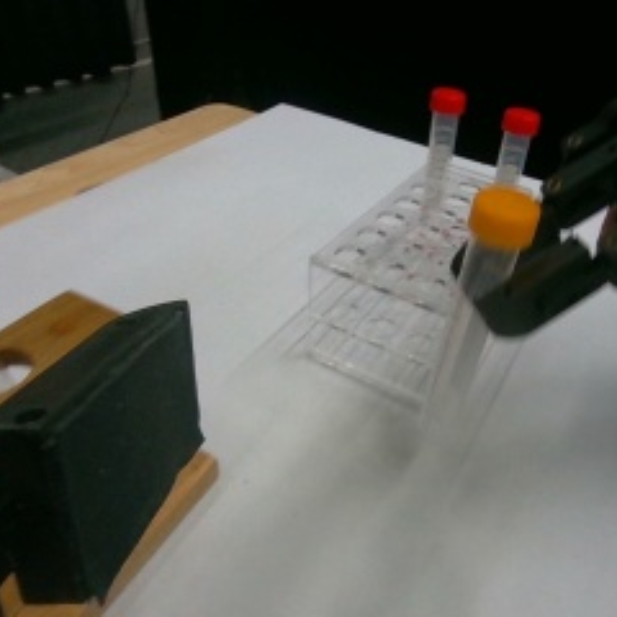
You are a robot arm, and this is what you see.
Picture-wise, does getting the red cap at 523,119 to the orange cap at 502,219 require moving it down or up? down
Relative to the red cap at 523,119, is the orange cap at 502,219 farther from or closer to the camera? closer
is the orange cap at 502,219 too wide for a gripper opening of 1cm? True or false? true
